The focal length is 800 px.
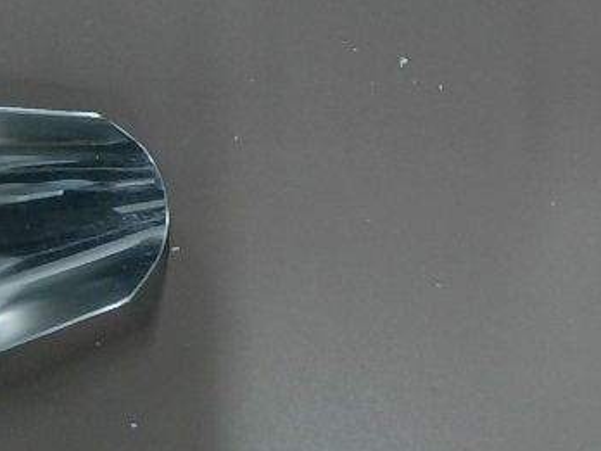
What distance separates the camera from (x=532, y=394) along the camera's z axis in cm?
31.5

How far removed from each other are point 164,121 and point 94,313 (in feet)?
0.25

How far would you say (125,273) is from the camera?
1.018ft

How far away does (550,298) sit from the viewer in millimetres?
310

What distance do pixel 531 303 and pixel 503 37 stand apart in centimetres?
10.5

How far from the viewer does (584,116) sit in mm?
302

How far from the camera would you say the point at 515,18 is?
300 millimetres

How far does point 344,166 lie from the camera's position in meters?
0.31

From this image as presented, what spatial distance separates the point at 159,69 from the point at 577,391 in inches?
8.18

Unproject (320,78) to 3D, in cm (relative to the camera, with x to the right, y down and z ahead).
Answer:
(0.8, -5.7, 30.9)

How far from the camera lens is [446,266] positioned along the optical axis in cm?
31.2

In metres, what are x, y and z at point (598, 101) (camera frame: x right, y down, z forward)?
(0.116, -0.048, 0.301)

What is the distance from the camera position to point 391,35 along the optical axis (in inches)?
12.00

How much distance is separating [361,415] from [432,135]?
0.376 ft

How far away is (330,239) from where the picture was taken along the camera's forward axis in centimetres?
31.5

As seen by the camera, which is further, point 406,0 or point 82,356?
point 82,356

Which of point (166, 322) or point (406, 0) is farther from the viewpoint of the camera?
point (166, 322)

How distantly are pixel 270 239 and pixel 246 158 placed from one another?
1.31 inches

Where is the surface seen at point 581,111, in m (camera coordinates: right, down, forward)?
(0.109, -0.044, 0.302)

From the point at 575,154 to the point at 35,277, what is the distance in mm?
211
